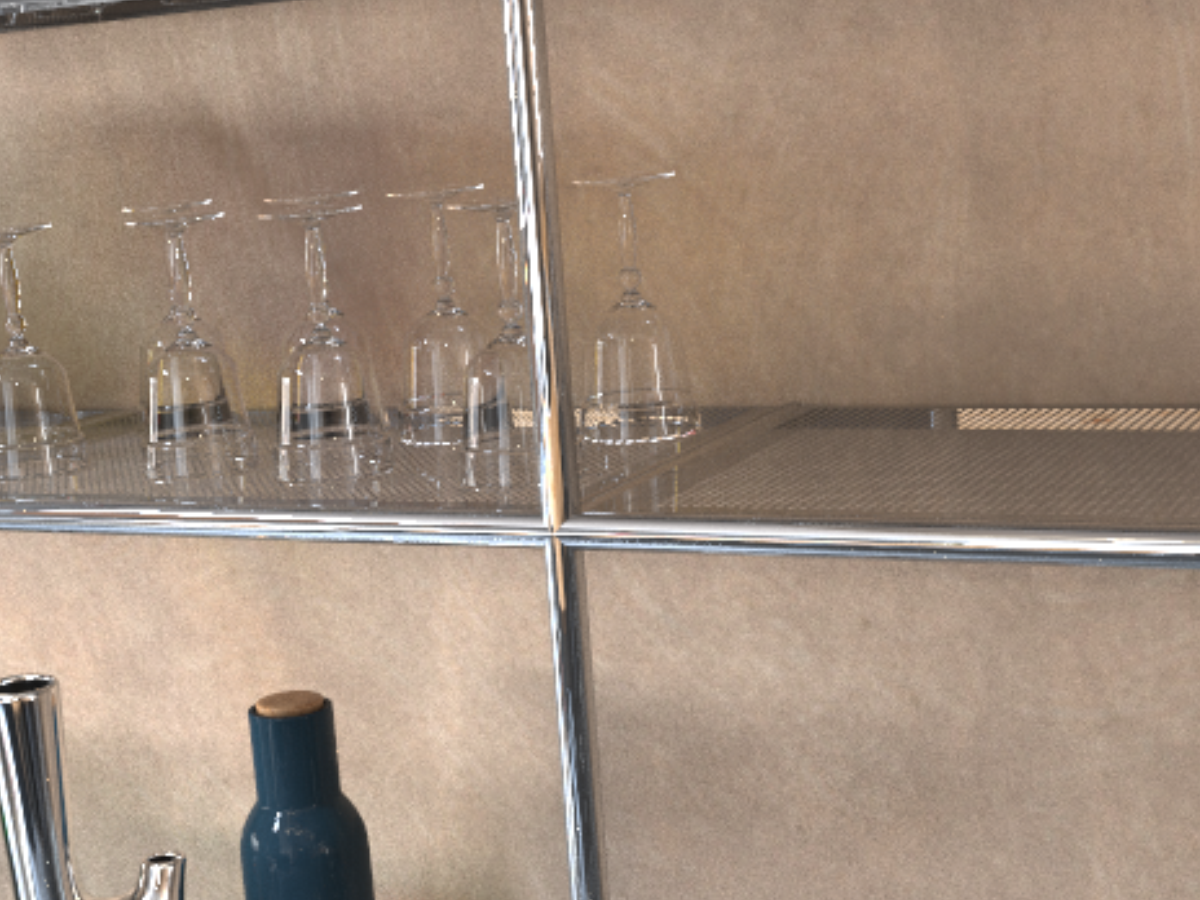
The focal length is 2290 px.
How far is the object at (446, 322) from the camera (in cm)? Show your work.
Opposite edges: (434, 189), (434, 446)
True span ≈ 17.6 cm
Span in the image = 446 − 189 = 257 px
Distance from the camera = focal length × true span ÷ span in the image = 2290 × 17.6 ÷ 257 = 156.8 cm
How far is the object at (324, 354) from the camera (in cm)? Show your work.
Opposite edges: (318, 196), (336, 496)
True span ≈ 19.3 cm
Span in the image = √((336 − 318)² + (496 − 196)²) = 301 px
Distance from the camera = focal length × true span ÷ span in the image = 2290 × 19.3 ÷ 301 = 146.8 cm
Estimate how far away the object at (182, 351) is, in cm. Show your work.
Opposite edges: (171, 206), (195, 436)
True span ≈ 17.2 cm
Span in the image = √((195 − 171)² + (436 − 206)²) = 231 px
Distance from the camera = focal length × true span ÷ span in the image = 2290 × 17.2 ÷ 231 = 170.5 cm
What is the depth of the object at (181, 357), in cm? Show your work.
Opposite edges: (178, 205), (203, 495)
True span ≈ 19.5 cm
Span in the image = √((203 − 178)² + (495 − 205)²) = 291 px
Distance from the camera = focal length × true span ÷ span in the image = 2290 × 19.5 ÷ 291 = 153.5 cm
